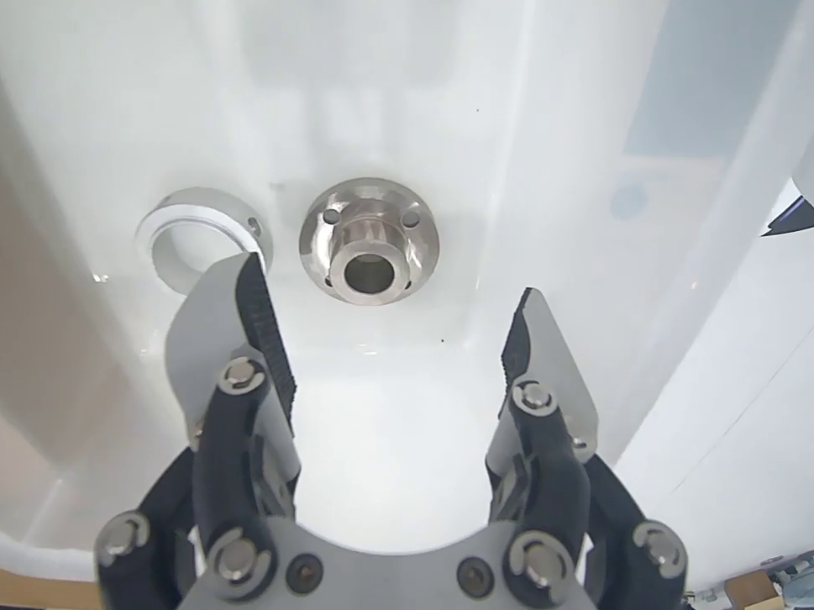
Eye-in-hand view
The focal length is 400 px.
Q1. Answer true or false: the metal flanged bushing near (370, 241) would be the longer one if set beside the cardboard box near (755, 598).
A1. false

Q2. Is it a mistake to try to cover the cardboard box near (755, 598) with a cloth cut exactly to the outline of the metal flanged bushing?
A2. yes

